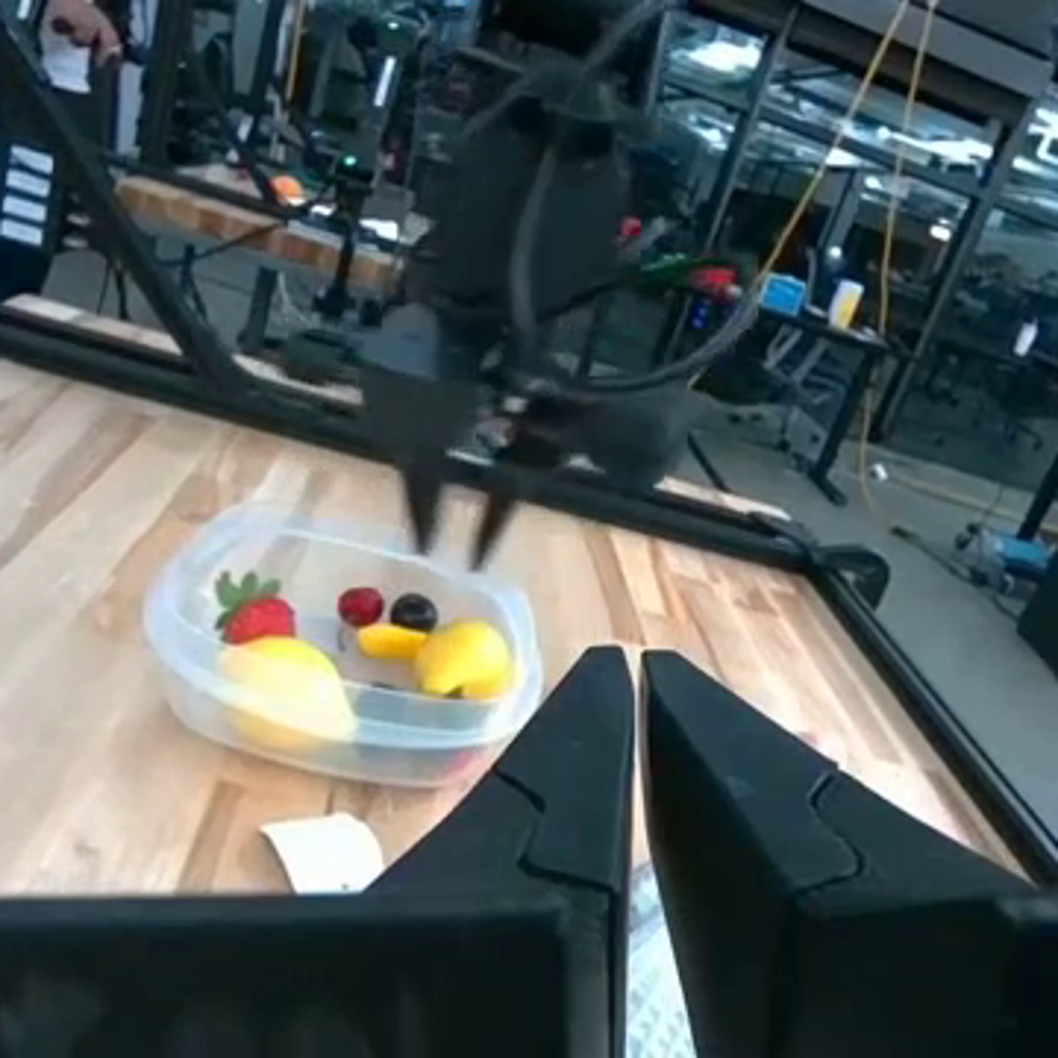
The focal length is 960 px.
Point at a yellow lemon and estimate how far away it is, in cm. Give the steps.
Location: (271, 665)
Opposite edges: (278, 638), (298, 751)
Size in the image = √((298 - 278)² + (751 - 638)²) = 115 px
Actual size ≈ 4.8 cm
Distance from the camera = focal length × actual size / size in the image = 960 × 4.8 / 115 = 40.1 cm
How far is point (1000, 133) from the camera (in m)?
4.380
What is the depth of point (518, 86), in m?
0.323
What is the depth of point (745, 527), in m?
0.872
